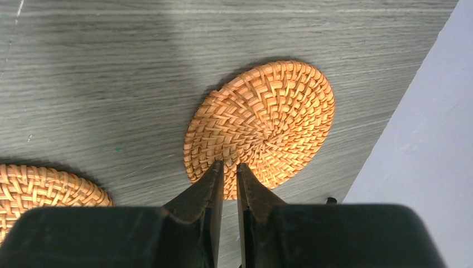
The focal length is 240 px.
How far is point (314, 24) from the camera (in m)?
0.126
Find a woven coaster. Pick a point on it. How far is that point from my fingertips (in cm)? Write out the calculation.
Where the fingertips would meet: pixel (228, 166), depth ≈ 14.9 cm
Woven coaster: pixel (260, 125), depth ≈ 14.3 cm
Forward = object depth - fingertip depth = 14.3 - 14.9 = -0.6 cm
Right of the fingertips ≈ 1.9 cm
Down from the fingertips ≈ -2.5 cm
Total distance = sqrt(forward^2 + right^2 + down^2) = sqrt((-0.6)^2 + 1.9^2 + (-2.5)^2) = 3.2 cm
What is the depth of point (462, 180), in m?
0.228
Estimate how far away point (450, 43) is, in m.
0.184
